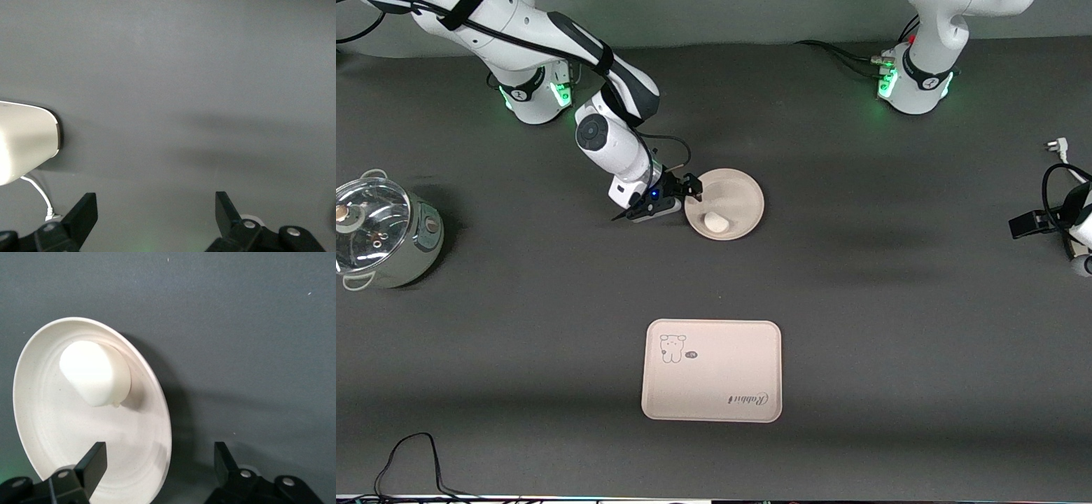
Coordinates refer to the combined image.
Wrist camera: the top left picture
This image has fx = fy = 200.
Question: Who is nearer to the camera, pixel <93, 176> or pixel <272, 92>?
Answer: Pixel <272, 92>

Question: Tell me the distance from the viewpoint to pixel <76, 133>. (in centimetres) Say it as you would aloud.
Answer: Fifty-two centimetres

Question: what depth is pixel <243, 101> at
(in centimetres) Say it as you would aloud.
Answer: Forty-six centimetres

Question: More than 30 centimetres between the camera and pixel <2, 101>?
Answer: Yes

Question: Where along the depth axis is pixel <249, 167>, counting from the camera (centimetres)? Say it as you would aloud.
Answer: Fifty centimetres

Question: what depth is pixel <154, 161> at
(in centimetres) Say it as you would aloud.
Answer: Fifty-two centimetres

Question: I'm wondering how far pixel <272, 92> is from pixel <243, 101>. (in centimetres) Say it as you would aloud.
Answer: Six centimetres

